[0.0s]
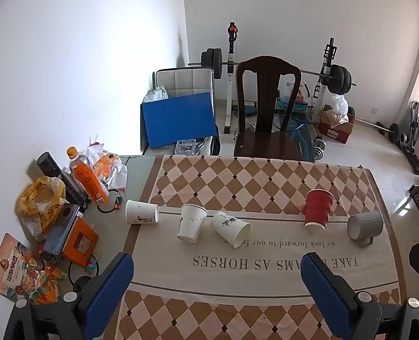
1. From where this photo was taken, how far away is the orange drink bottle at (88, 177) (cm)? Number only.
53.6
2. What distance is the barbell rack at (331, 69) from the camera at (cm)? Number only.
163.9
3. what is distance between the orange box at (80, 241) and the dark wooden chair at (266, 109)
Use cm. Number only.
127.7
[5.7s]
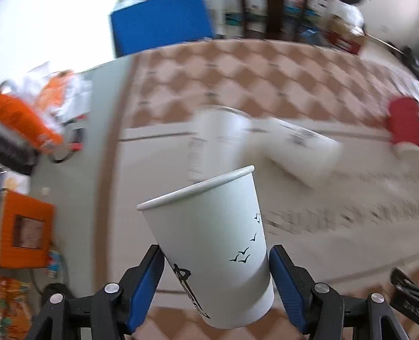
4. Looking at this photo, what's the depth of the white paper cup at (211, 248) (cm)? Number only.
8.1
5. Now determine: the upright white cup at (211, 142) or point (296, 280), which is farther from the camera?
upright white cup at (211, 142)
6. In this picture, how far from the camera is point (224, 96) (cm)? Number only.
34.1
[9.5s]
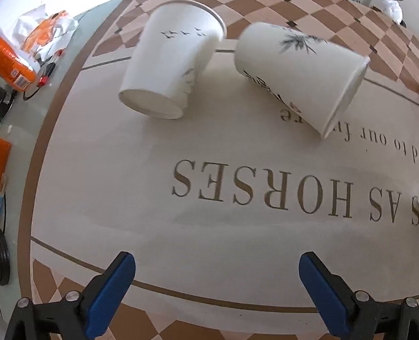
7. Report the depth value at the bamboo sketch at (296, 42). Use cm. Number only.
10.6
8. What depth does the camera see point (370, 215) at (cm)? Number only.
12.4
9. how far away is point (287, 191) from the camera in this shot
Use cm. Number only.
14.0
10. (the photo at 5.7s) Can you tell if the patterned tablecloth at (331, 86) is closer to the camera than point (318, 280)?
No.
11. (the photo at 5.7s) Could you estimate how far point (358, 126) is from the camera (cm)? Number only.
29.9
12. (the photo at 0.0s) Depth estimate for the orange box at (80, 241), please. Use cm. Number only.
45.6
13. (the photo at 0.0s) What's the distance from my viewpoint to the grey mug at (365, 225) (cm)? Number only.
44.1
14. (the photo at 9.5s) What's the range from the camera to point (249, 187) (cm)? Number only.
14.4
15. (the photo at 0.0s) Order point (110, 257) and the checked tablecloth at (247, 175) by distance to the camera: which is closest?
point (110, 257)
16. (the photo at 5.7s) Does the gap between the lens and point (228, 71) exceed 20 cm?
Yes.
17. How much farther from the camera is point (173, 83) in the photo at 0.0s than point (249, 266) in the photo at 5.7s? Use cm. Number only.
123.1
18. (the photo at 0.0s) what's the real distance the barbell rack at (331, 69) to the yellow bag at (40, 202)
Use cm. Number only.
237.9
